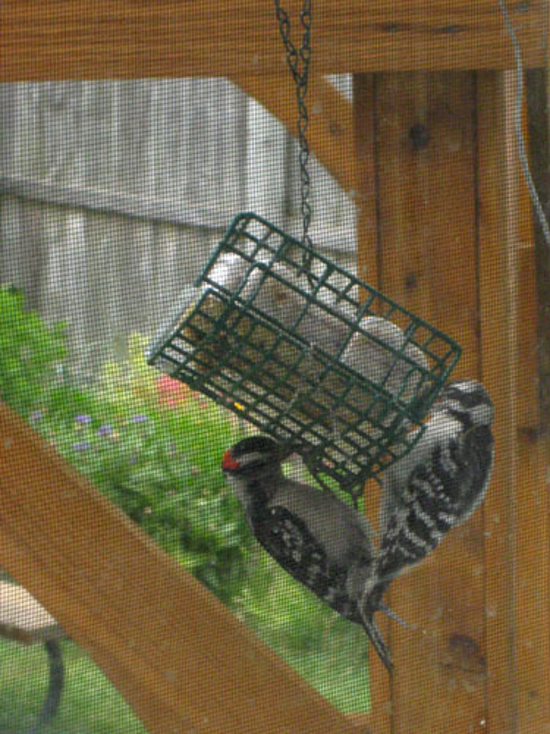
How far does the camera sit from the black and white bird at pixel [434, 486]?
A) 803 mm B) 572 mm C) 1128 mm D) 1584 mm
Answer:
A) 803 mm
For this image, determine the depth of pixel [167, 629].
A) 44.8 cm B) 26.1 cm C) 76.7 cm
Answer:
C) 76.7 cm
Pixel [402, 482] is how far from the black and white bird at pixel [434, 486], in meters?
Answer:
0.020 m
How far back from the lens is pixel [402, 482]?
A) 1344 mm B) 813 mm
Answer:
B) 813 mm
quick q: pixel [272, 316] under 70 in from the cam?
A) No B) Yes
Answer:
B) Yes
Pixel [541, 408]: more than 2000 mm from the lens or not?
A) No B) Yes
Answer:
A) No
